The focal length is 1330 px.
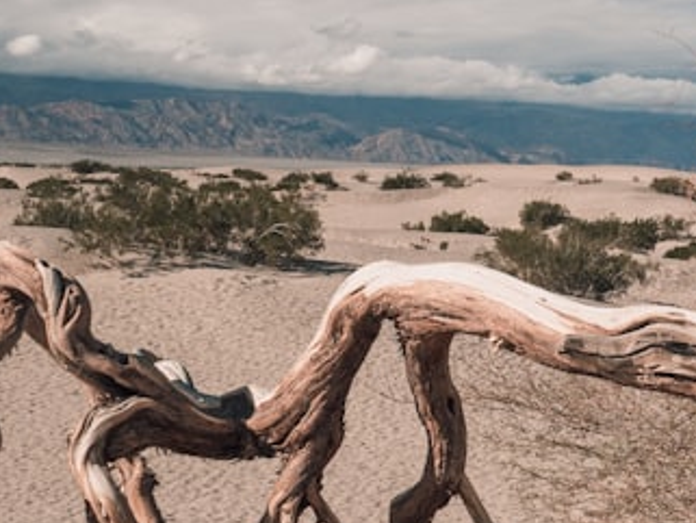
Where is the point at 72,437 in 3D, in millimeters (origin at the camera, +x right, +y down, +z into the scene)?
(-1083, 711, 5668)

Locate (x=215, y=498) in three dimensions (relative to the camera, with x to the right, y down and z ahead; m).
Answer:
(-1.18, 2.19, 12.76)

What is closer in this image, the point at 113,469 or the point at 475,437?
the point at 113,469

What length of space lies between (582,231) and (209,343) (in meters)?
9.16

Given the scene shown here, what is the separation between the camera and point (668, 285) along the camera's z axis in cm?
2185

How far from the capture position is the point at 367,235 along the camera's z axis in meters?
29.3

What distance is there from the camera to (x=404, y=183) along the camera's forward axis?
4605cm

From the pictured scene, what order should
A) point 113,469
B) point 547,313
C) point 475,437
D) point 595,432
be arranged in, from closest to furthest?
point 547,313, point 113,469, point 595,432, point 475,437

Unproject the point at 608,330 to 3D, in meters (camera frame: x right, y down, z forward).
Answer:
(0.93, 0.25, 4.66)

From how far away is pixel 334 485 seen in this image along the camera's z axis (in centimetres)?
1299

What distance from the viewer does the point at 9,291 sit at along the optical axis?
5.73 metres

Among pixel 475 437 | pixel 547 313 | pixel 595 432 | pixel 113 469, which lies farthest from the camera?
pixel 475 437

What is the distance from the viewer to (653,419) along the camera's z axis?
7.87m

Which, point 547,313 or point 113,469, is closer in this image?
point 547,313

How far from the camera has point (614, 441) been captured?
806 cm

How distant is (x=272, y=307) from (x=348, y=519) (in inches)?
317

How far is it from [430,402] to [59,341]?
1.54 metres

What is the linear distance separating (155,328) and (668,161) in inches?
534

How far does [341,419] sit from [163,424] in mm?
748

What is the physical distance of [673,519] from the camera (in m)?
7.25

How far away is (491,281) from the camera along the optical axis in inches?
202

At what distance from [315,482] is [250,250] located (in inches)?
680

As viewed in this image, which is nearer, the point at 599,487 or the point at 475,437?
the point at 599,487
